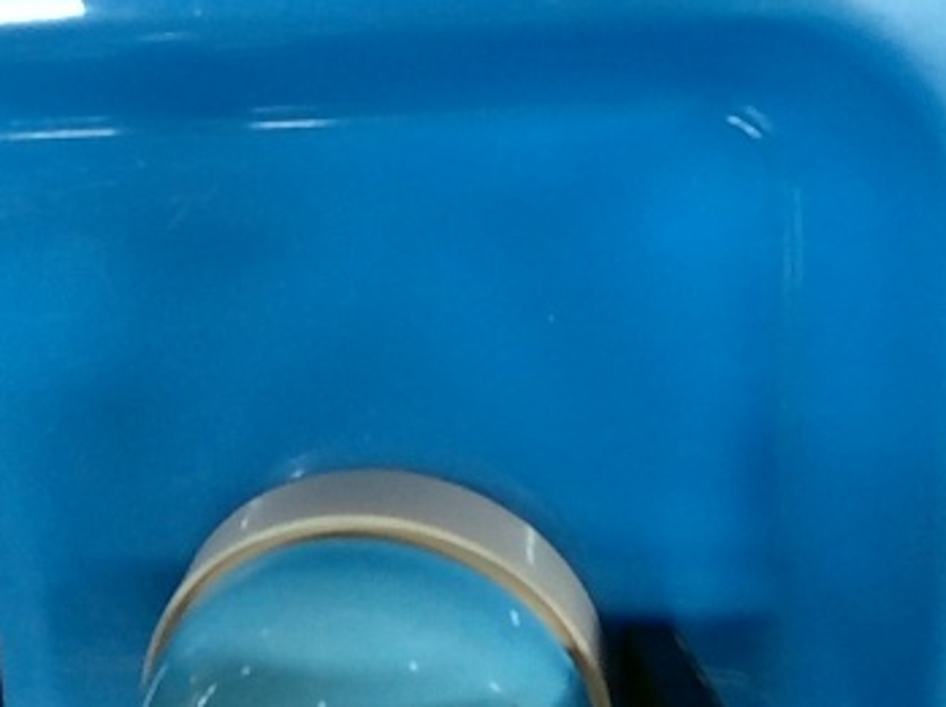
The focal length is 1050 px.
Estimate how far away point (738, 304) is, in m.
0.131
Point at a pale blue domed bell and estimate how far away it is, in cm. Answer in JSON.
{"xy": [378, 705], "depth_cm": 11.4}
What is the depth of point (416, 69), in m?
0.117
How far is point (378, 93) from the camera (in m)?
0.128
